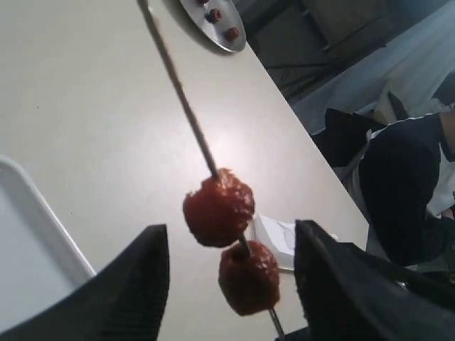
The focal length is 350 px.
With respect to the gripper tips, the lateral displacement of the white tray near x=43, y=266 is 15 cm to the left.
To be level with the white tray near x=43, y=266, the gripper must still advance 13 cm.
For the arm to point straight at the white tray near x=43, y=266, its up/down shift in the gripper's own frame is 11 cm down.
